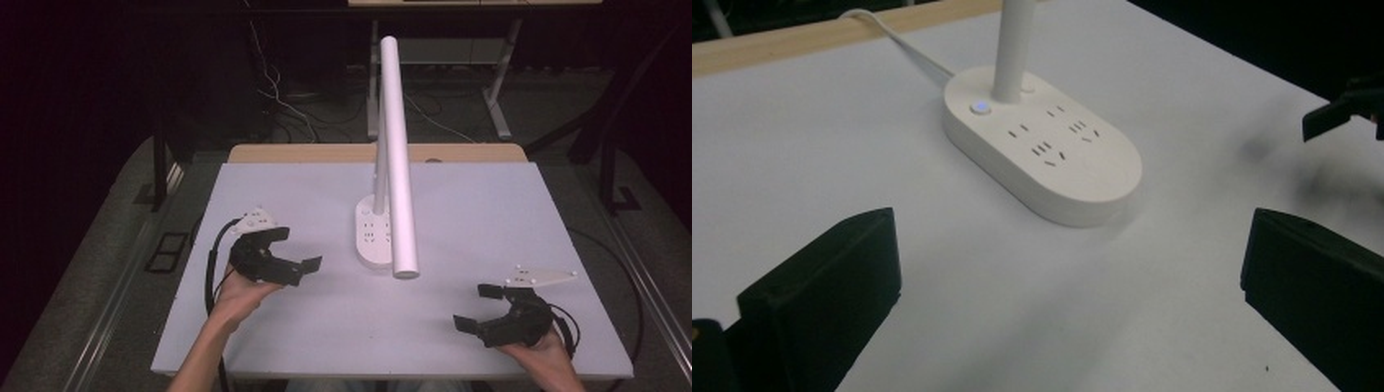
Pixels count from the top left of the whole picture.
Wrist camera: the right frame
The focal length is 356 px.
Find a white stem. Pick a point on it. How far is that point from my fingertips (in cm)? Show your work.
Where the fingertips would meet: at (1067, 219), depth: about 11.4 cm
White stem: at (1012, 49), depth: about 25.3 cm
Ahead = object depth - fingertip depth = 25.3 - 11.4 = 13.9 cm
Right of the fingertips: about -2.8 cm
Down from the fingertips: about -11.2 cm
Straight-line distance = sqrt(ahead^2 + right^2 + down^2) = sqrt(13.9^2 + (-2.8)^2 + (-11.2)^2) = 18.1 cm
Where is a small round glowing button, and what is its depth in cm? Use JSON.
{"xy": [980, 107], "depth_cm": 27.5}
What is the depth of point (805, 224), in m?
0.222
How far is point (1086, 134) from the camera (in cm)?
28.1
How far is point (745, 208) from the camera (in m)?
0.222
